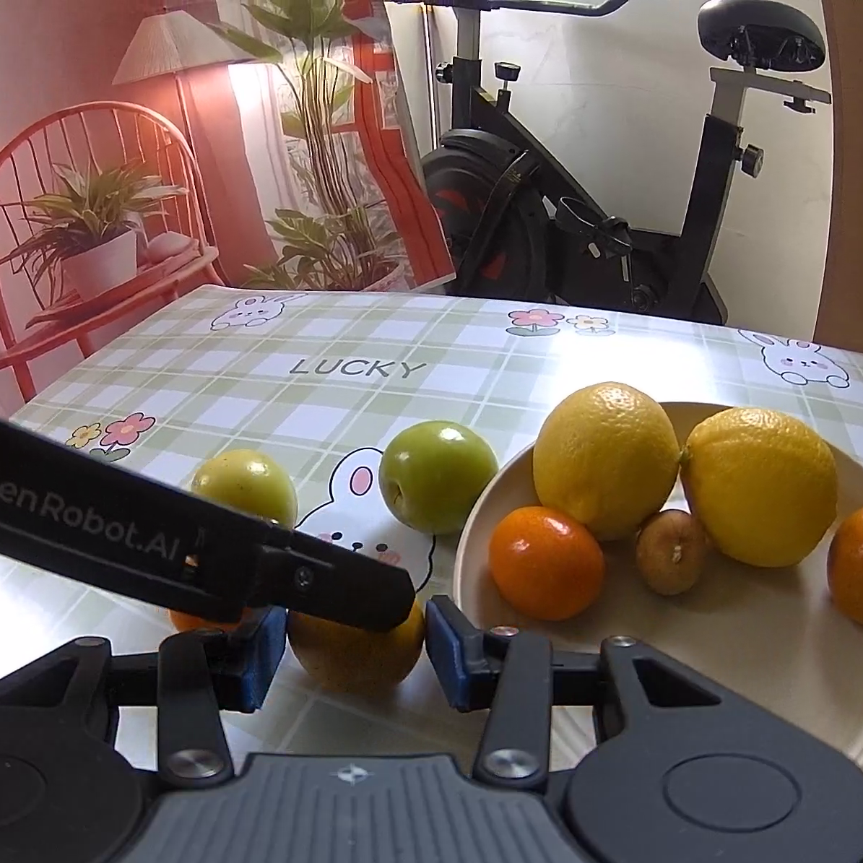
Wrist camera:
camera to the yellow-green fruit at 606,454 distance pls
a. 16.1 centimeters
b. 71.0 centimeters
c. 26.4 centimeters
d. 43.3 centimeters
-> a.
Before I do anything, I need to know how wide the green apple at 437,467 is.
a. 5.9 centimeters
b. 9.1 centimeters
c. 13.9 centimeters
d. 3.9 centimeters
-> d.
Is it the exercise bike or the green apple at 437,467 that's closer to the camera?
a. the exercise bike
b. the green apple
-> b.
